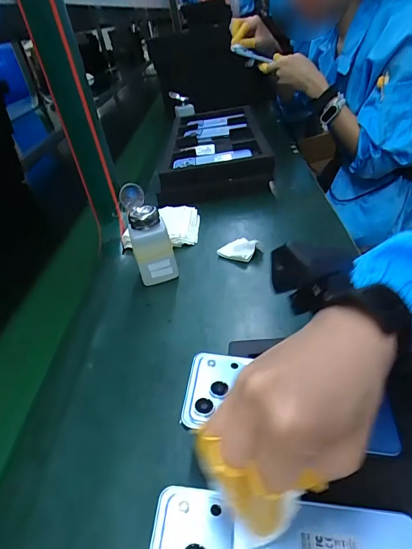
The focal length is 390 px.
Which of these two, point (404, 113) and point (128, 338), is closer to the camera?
point (128, 338)

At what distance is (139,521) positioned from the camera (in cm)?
28.8

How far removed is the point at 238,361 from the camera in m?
0.34

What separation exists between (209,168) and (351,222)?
1.257ft

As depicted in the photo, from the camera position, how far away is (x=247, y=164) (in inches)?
27.91

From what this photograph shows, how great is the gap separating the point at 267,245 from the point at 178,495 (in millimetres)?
392

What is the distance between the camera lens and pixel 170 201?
74.9 cm

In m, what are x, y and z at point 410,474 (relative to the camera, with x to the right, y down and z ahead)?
(0.142, 0.139, 0.268)

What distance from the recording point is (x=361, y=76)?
744 millimetres

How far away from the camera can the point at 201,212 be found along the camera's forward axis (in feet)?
2.31

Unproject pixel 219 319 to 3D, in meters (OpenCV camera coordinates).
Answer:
(0.016, 0.053, 0.457)

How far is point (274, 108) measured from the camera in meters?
1.22

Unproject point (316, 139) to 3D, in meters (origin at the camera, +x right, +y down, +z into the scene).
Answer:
(0.432, -0.529, 1.508)

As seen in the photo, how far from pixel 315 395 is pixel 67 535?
22.5 centimetres

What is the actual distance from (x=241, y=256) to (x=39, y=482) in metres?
0.35

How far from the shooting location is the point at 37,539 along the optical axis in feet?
0.94

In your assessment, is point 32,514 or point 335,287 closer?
point 335,287

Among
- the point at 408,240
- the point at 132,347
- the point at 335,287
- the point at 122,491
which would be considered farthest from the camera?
the point at 132,347

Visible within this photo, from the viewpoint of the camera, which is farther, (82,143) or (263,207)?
(263,207)

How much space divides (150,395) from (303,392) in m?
0.22

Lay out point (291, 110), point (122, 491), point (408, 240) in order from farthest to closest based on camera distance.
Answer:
1. point (291, 110)
2. point (122, 491)
3. point (408, 240)

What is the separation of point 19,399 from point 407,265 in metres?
0.44

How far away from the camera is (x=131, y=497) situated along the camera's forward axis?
30.1 cm
